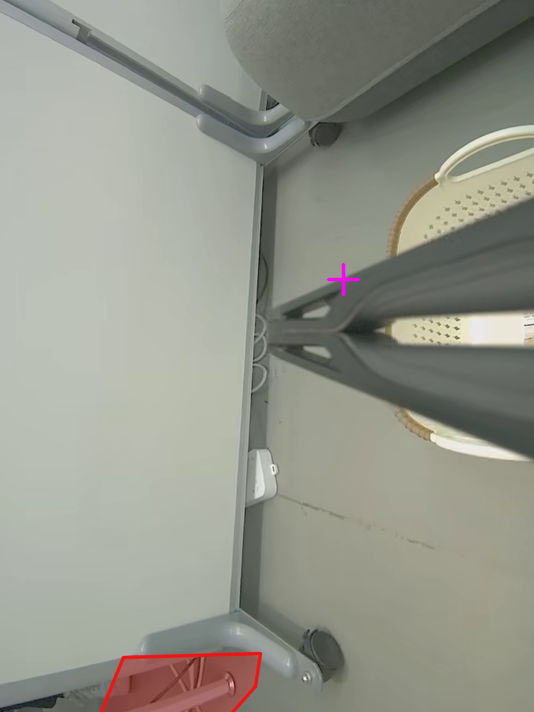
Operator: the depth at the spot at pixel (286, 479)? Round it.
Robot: roughly 77 cm
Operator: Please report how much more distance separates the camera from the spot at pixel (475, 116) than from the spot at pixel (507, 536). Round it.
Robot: roughly 9 cm
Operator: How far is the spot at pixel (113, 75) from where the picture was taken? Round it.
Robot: roughly 65 cm
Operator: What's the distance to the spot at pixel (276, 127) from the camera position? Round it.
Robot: roughly 87 cm
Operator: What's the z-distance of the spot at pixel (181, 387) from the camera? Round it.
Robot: roughly 69 cm
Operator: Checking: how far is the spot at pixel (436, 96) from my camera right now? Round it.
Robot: roughly 61 cm
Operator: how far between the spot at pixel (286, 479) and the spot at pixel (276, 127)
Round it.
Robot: roughly 77 cm
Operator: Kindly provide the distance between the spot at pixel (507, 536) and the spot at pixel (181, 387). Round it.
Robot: roughly 51 cm
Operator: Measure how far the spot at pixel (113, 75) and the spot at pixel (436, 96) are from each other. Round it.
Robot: roughly 57 cm
